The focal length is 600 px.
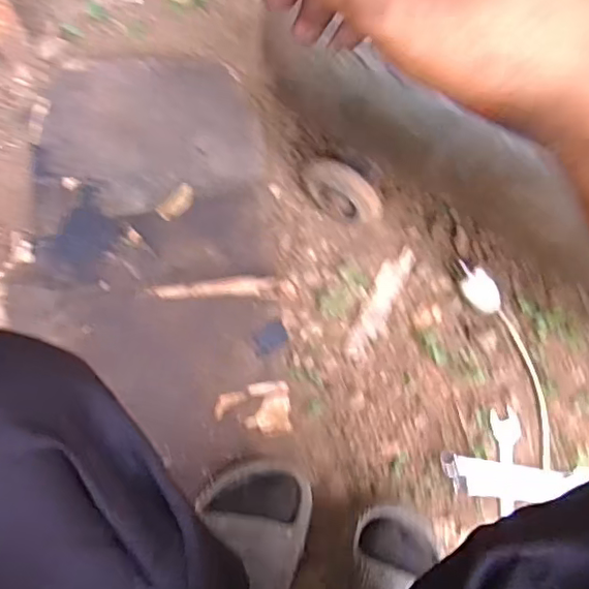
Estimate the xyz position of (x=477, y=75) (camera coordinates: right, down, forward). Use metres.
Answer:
(0.054, -0.064, 0.174)

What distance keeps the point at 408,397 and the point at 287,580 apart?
0.23m

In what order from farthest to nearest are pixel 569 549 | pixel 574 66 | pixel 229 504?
pixel 229 504 → pixel 569 549 → pixel 574 66

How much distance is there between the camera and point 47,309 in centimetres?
64.9

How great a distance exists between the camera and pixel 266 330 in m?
0.66

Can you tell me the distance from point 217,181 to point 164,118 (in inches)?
3.82

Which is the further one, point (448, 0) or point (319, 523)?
point (319, 523)

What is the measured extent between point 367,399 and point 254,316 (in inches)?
6.08

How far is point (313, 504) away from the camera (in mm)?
640

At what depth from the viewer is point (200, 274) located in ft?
2.17

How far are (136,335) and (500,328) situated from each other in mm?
404

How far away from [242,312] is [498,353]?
289mm

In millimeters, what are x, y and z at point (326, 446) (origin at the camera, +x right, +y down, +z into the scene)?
(34, 167, 658)

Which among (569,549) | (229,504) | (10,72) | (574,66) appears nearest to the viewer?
(574,66)

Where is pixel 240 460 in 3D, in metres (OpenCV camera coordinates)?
(-0.058, 0.177, 0.646)

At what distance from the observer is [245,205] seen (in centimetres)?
68.5

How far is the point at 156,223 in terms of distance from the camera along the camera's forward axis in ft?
2.19

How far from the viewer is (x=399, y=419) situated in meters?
0.66

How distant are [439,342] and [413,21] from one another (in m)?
0.53

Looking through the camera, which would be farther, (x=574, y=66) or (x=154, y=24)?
(x=154, y=24)

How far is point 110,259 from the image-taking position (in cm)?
66.0

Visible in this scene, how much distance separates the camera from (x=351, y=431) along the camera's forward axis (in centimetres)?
66.0

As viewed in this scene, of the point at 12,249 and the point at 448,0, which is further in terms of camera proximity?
the point at 12,249
